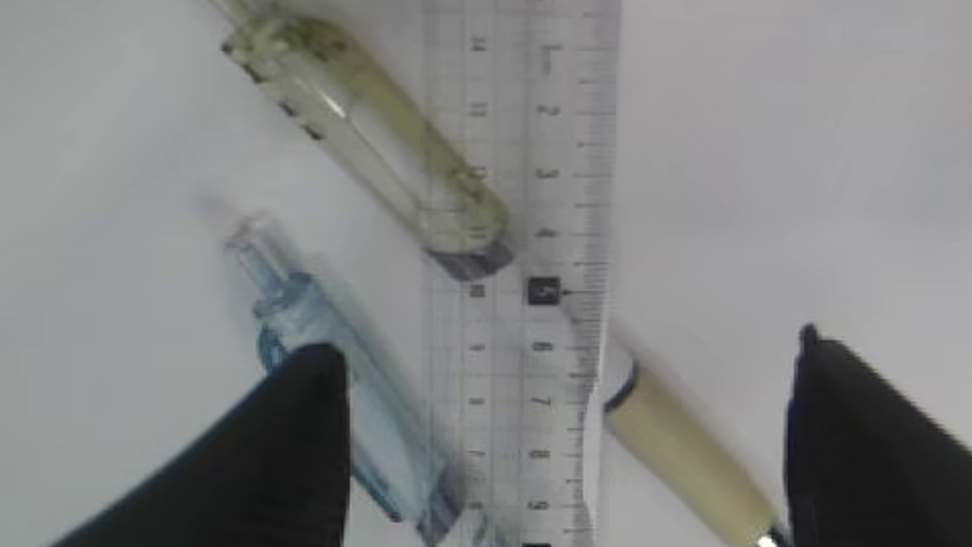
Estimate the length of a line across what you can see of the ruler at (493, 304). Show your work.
Actual size ≈ 3.0 cm
Endpoints: (426, 304), (604, 304)
Size in the image = 604 - 426 = 178 px
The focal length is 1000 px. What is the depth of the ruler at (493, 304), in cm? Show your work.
Distance from the camera = focal length · actual size / size in the image = 1000 · 3.0 / 178 = 16.9 cm
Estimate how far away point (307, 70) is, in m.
0.149
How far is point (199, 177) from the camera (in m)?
0.161
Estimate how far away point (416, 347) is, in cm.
17.1
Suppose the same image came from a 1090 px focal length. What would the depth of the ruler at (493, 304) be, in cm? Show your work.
Distance from the camera = focal length · actual size / size in the image = 1090 · 3.0 / 178 = 18.4 cm
